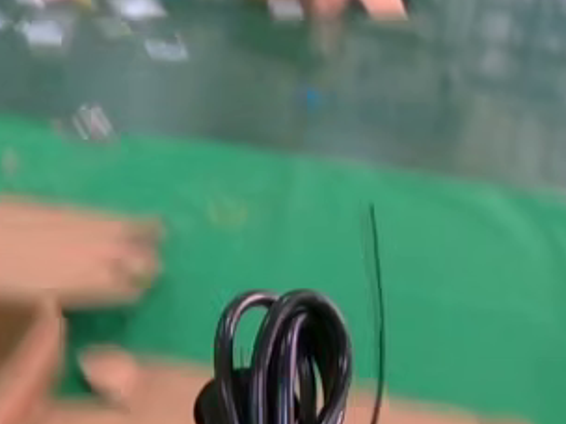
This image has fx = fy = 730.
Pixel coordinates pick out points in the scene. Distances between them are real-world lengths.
The distance from pixel (190, 53) to pixel (222, 47) is 0.19 meters.
The distance from pixel (215, 181) to pixel (276, 121) is 2.24 meters.
The distance from pixel (209, 64) to pixel (170, 88) is 0.39 meters.
The depth of pixel (209, 64) is 3.47 meters.
Pixel (190, 53) appears at a camera distance of 3.60 meters.
